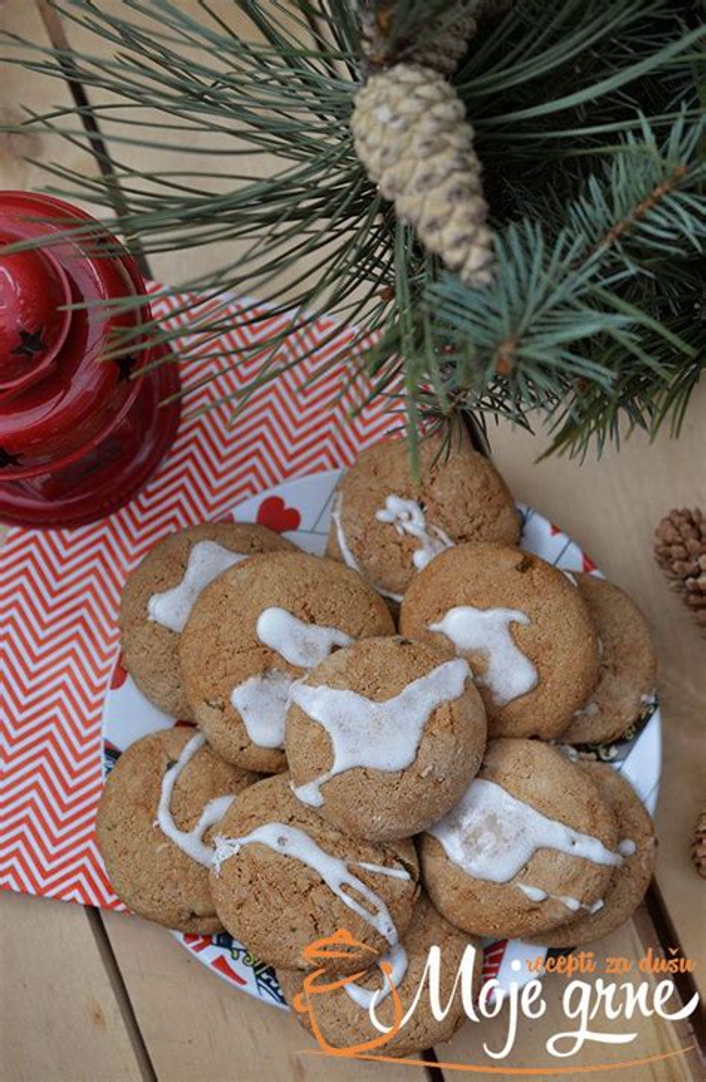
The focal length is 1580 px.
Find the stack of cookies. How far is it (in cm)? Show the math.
Location: (379, 740)
Edges: (128, 905), (615, 588)
Apparent size = √((615 − 128)² + (905 − 588)²) = 581 px
Actual size ≈ 20.0 cm
Distance = focal length × actual size ÷ apparent size = 1580 × 20.0 ÷ 581 = 54.4 cm
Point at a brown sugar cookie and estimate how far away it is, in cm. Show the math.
Location: (268, 646)
Edges: (204, 731), (332, 561)
Apparent size = √((332 − 204)² + (731 − 561)²) = 213 px
Actual size ≈ 7.4 cm
Distance = focal length × actual size ÷ apparent size = 1580 × 7.4 ÷ 213 = 54.9 cm
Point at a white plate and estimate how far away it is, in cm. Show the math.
Location: (309, 533)
Edges: (107, 770), (599, 573)
Apparent size = √((599 − 107)² + (770 − 573)²) = 530 px
Actual size ≈ 19.8 cm
Distance = focal length × actual size ÷ apparent size = 1580 × 19.8 ÷ 530 = 59.0 cm
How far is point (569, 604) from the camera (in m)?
0.549
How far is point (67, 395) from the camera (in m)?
0.519
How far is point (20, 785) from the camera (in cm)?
60.6
